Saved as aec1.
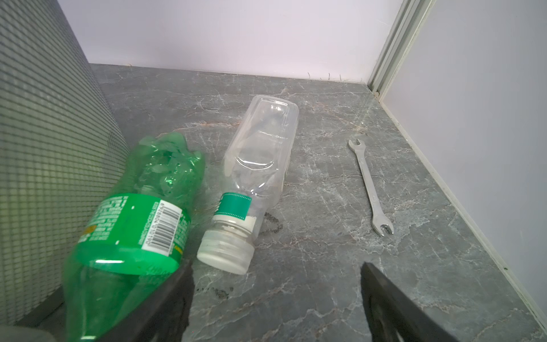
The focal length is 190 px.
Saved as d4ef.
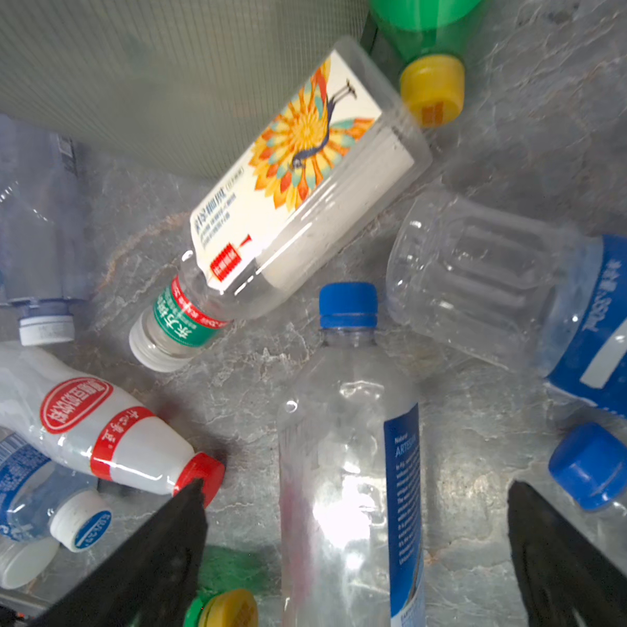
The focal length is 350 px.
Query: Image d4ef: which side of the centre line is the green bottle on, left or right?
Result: Right.
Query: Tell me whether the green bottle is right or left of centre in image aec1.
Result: Left.
